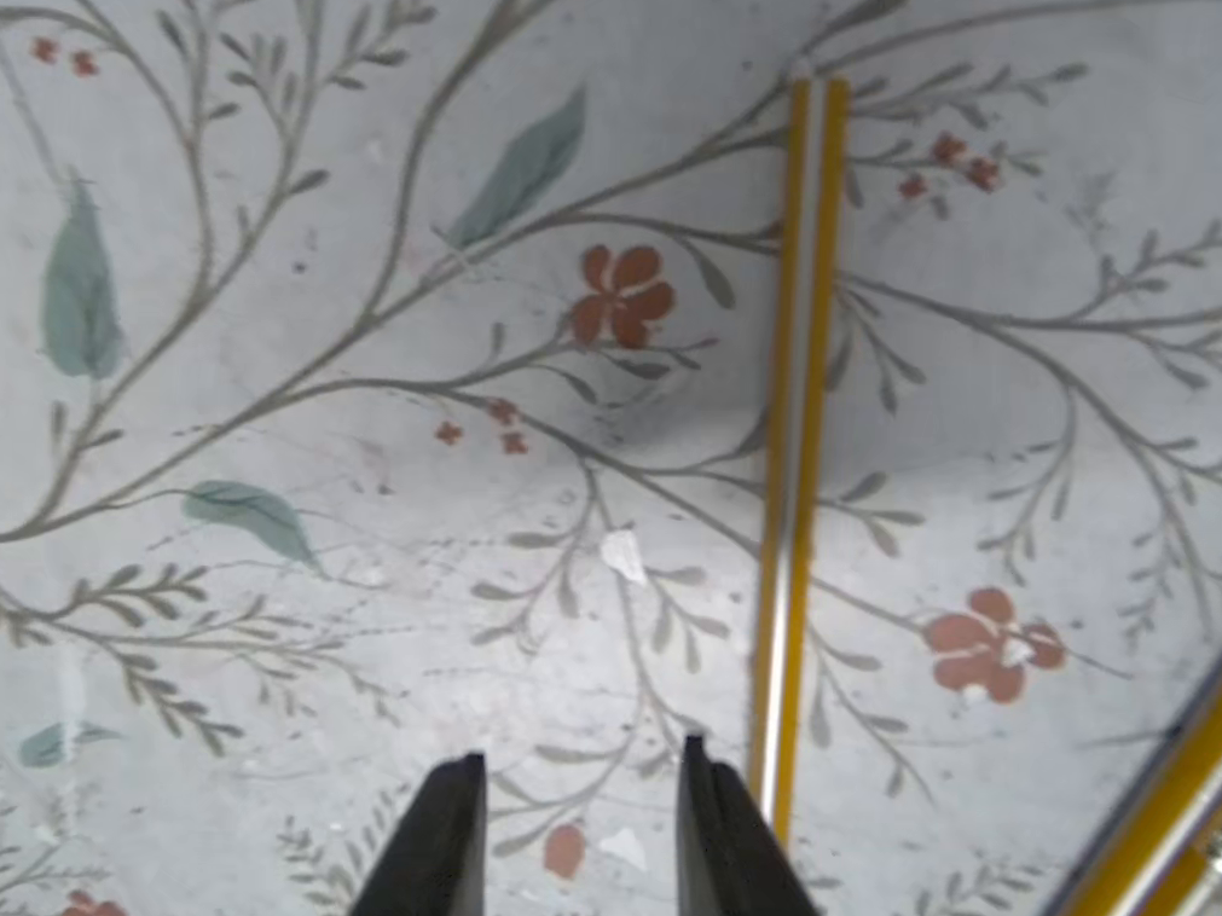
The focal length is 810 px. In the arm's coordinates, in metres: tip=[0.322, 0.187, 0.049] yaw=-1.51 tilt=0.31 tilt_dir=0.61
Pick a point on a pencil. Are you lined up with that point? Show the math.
Pencil: pixel (1199, 812)
Where the gripper would land: (634, 627)
Gap right in the image ≈ 0.083 m
Gap up in the image ≈ -0.016 m
Image right, in the arm's axes = (cos(yaw), sin(yaw)) = (cos(-1.51), sin(-1.51)) = (0.061, -0.998)
Image up, in the arm's axes = (-sin(yaw), cos(yaw)) = (0.998, 0.061)
Move = gap right × image right + gap up × image up = 0.083 × (0.061, -0.998) + (-0.016) × (0.998, 0.061) = (-0.011, -0.084) m
Target = tip + move = (0.322, 0.187) + (-0.011, -0.084) = (0.311, 0.103) m
Distance to move = √((-0.011)² + (-0.084)²) = 0.085 m
Lined up (within 0.02 m)? 0.085 ≥ 0.02, so no
